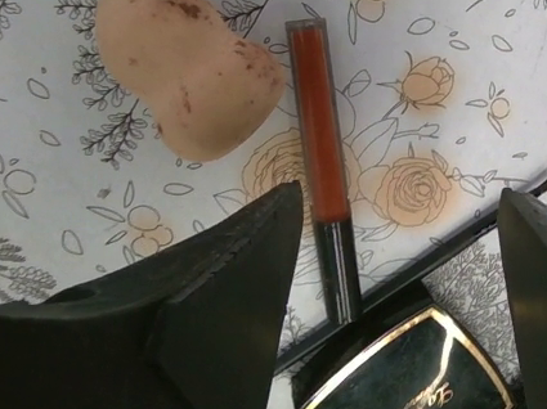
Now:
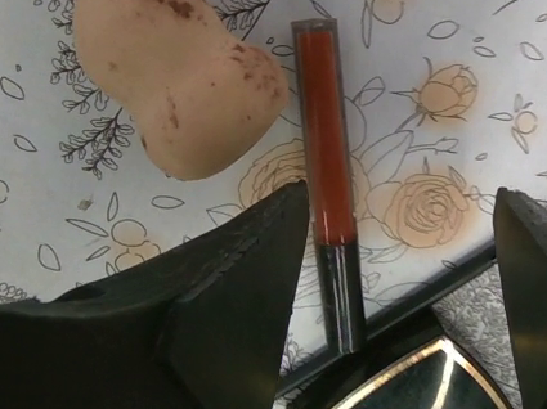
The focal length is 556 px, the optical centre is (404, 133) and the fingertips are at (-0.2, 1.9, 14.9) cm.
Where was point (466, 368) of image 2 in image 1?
[457, 337]
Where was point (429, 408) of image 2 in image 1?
[424, 373]
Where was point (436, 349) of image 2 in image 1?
[427, 316]
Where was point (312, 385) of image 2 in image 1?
[314, 357]
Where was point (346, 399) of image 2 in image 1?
[346, 367]
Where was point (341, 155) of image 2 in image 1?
[333, 142]
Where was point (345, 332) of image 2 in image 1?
[344, 305]
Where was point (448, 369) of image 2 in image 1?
[439, 336]
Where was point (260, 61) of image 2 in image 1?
[260, 54]
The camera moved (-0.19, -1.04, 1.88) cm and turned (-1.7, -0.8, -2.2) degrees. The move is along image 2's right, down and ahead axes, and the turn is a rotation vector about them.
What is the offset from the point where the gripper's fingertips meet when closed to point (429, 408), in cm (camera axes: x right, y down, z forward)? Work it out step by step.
Same point in image 1: (424, 373)
Lens distortion: small
Without the rotation = (424, 373) rotated by (1.7, 0.8, 2.2) degrees = (423, 355)
Disparity in y = 355 - 408 = -53 px
Pixels from centre = 355 - 133 = 222 px
Depth = (focal length * move down - pixels from centre * move ahead) / disparity = (556 * (-1.04) - 222 * 1.88) / (-53) = (-578.24 - 417.36) / (-53) = -995.6 / (-53) = 18.8 cm
Right of the camera = (x - centre x) * depth / focal length = (429 - 404) * 18.8 / 556 = 0.8 cm
Down from the camera = (y - centre y) * depth / focal length = (408 - 133) * 18.8 / 556 = 9.3 cm
From the fingertips = (right, down, depth) - fingertips = (0.8, 9.3, 18.8) - (-0.2, 1.9, 14.9) = (1.0, 7.4, 3.9) cm
Between the fingers? no
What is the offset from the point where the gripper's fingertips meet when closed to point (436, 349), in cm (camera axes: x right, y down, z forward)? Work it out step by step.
Same point in image 1: (427, 316)
Lens distortion: small
Without the rotation = (427, 316) rotated by (1.7, 0.8, 2.2) degrees = (428, 299)
Disparity in y = 299 - 349 = -50 px
Pixels from centre = 299 - 133 = 166 px
Depth = (focal length * move down - pixels from centre * move ahead) / disparity = (556 * (-1.04) - 166 * 1.88) / (-50) = (-578.24 - 312.08) / (-50) = -890.32 / (-50) = 17.8 cm
Right of the camera = (x - centre x) * depth / focal length = (436 - 404) * 17.8 / 556 = 1.0 cm
Down from the camera = (y - centre y) * depth / focal length = (349 - 133) * 17.8 / 556 = 6.9 cm
From the fingertips = (right, down, depth) - fingertips = (1.0, 6.9, 17.8) - (-0.2, 1.9, 14.9) = (1.2, 5.0, 2.9) cm
Between the fingers? no
